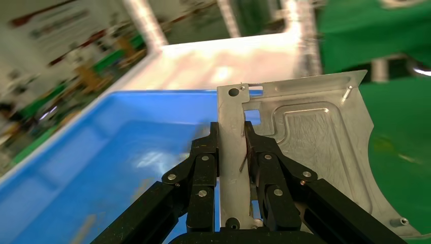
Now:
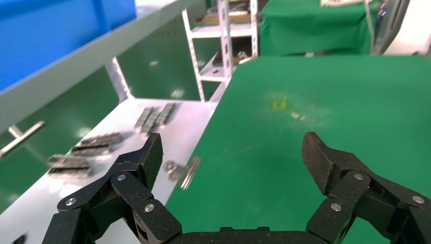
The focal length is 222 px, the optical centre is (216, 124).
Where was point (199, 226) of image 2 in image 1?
out of view
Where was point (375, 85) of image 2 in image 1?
out of view
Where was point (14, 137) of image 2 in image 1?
hidden
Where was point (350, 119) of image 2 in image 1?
out of view
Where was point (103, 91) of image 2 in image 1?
hidden
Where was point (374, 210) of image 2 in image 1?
on the gripper
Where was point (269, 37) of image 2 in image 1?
[331, 53]
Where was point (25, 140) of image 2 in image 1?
hidden
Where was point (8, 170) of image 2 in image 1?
hidden
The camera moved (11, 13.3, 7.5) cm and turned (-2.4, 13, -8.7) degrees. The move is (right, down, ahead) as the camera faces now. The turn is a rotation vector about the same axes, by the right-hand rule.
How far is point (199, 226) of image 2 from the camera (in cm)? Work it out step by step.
In image 1: out of view, so can't triangulate
Depth by eye ≈ 34.9 cm
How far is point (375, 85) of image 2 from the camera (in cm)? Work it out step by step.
In image 1: out of view, so can't triangulate
Depth by eye ≈ 56.9 cm
